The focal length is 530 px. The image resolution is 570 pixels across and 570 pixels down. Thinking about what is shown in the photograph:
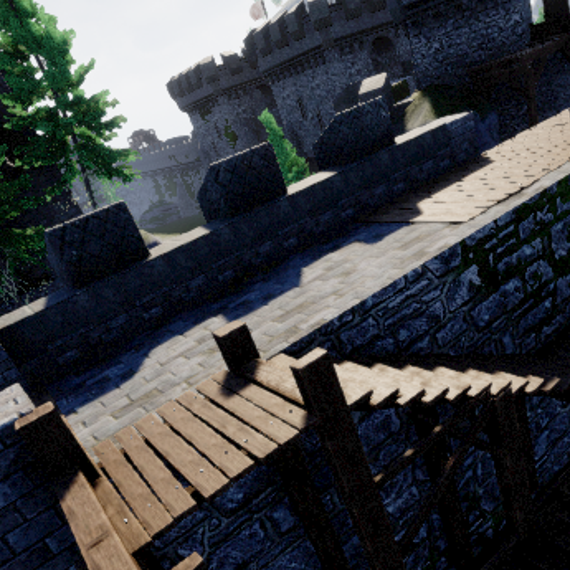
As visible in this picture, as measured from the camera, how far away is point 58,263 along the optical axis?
9.10 m

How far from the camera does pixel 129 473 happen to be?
4.88 m

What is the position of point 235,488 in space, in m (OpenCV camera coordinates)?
(-0.62, 2.60, 6.47)

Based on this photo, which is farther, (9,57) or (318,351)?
(9,57)

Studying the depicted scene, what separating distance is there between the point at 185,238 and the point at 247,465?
20.5 ft

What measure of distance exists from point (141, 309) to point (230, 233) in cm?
211

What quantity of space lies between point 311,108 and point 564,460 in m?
42.1

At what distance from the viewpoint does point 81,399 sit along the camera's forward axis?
7.47m

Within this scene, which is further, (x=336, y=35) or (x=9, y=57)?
(x=336, y=35)

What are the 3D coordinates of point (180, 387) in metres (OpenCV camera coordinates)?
(-1.30, 1.33, 6.71)

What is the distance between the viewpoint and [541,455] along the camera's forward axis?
396 inches

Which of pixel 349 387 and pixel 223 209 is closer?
pixel 349 387

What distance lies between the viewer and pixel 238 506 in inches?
256

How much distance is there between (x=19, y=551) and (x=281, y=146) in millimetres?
29008

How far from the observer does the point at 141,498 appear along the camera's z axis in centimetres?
443

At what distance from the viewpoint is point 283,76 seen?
162 feet

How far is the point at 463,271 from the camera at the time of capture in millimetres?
8217

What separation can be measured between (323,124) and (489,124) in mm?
25269

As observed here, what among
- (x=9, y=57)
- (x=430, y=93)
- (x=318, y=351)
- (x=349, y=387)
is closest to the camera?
(x=318, y=351)

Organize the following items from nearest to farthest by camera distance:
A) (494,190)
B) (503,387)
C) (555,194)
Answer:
(503,387), (555,194), (494,190)

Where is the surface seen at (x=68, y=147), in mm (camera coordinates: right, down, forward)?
(-9702, -5925, 26540)

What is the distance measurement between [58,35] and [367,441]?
23.6 meters

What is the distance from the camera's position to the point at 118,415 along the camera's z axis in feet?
21.7
